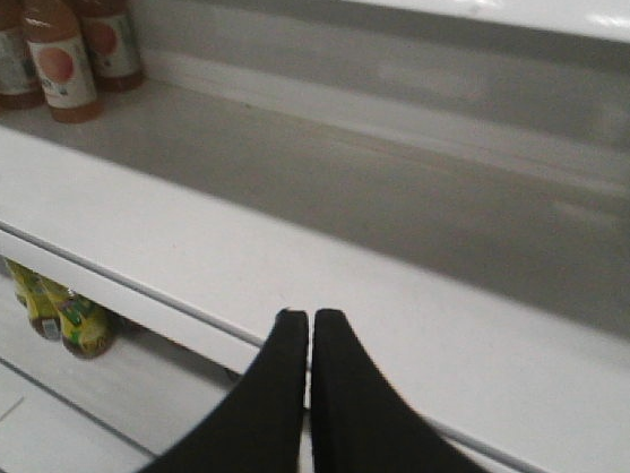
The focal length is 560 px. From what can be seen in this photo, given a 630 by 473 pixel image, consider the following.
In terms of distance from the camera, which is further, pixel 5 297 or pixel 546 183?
pixel 5 297

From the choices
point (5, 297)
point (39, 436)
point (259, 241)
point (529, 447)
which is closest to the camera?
point (529, 447)

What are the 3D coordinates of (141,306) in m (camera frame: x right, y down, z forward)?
(-0.158, 0.064, 0.518)

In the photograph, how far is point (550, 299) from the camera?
1.585 feet

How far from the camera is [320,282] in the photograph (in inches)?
19.96

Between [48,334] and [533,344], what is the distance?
68.4 cm

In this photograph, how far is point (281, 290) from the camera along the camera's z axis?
0.504m

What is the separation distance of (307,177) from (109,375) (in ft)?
1.401

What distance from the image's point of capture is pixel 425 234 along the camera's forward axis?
557 millimetres

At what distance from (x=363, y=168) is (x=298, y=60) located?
171 millimetres

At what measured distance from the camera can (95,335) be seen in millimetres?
797

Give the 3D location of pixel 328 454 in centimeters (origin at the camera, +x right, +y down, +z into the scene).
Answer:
(0.2, 3.2, 8.6)

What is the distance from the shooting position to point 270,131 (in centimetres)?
73.8

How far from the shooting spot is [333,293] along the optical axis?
0.496 metres

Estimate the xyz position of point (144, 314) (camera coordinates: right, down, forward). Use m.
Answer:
(-0.156, 0.071, 0.517)

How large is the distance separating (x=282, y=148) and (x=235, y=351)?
0.311 meters

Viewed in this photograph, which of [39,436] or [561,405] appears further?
[39,436]

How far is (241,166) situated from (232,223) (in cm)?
11.2

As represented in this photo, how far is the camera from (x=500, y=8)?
21.7 cm

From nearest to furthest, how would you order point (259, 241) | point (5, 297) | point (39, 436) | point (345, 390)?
point (345, 390) → point (259, 241) → point (39, 436) → point (5, 297)

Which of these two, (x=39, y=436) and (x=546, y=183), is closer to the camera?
(x=546, y=183)

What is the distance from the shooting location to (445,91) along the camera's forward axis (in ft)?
2.044

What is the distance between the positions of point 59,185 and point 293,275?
1.084 feet
